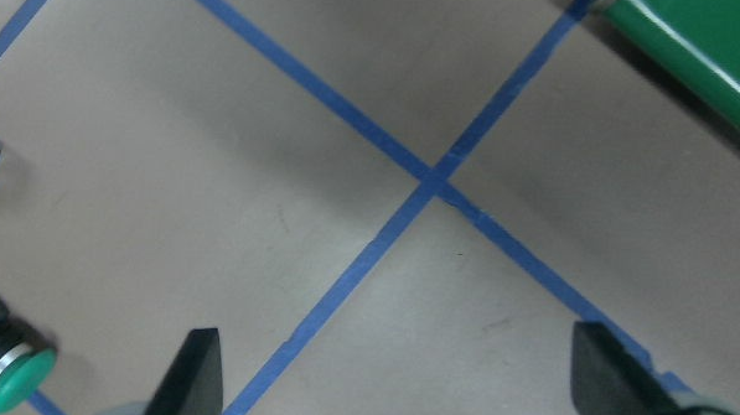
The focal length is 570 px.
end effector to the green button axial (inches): 4.8
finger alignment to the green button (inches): left 7.0 / down 3.2
